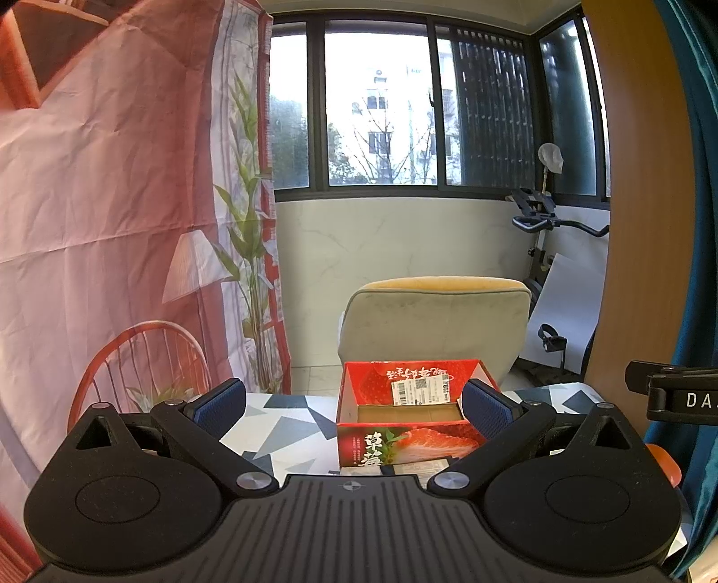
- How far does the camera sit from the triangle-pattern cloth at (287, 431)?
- 69 cm
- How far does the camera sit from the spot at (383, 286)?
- 67 cm
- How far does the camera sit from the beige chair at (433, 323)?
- 69 cm
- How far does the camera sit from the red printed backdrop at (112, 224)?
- 39 cm
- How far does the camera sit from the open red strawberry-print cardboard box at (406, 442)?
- 52 cm
